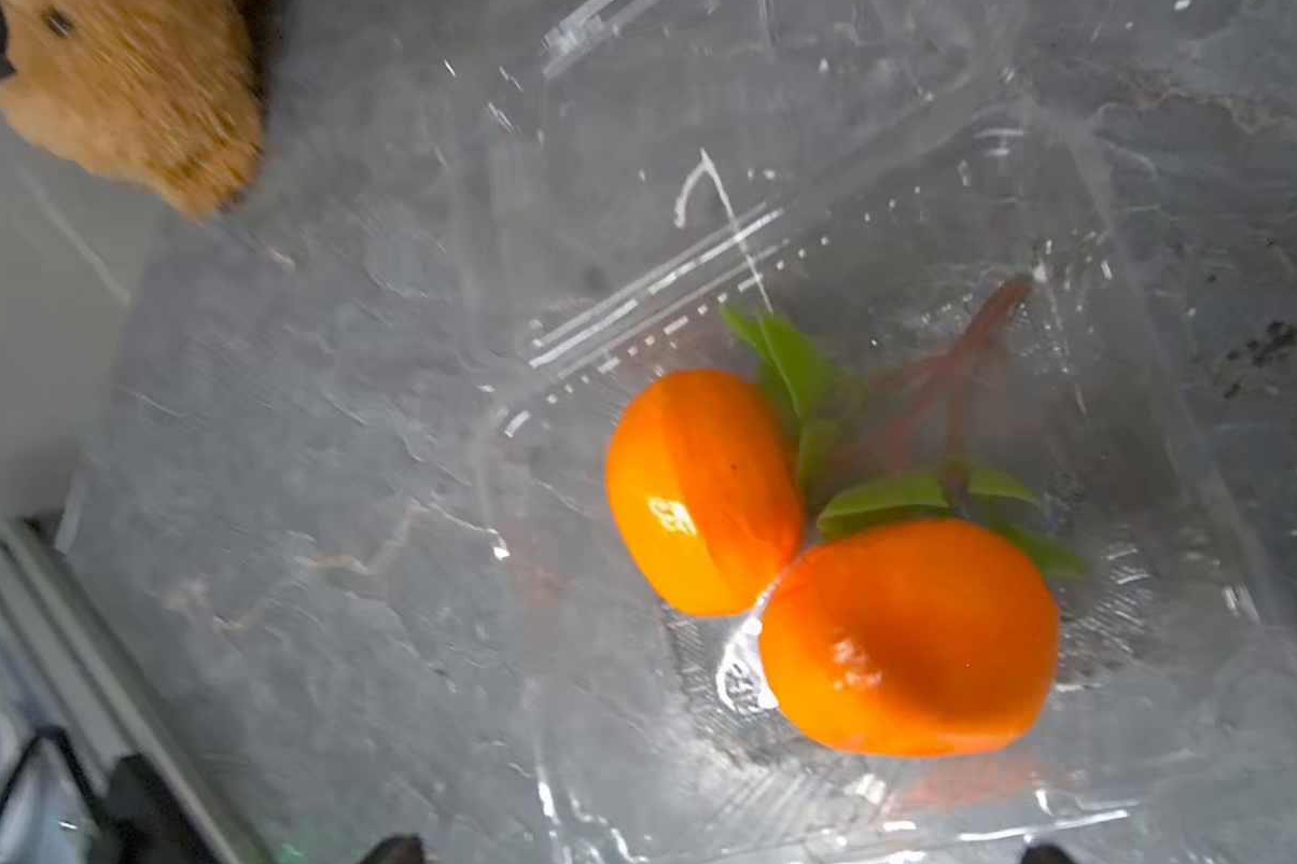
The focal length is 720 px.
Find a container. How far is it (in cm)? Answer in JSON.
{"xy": [761, 130], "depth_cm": 23.1}
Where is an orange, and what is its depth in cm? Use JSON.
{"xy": [911, 615], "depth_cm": 13.6}
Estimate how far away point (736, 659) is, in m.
0.224
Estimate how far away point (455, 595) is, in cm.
27.9
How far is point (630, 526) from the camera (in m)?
0.178
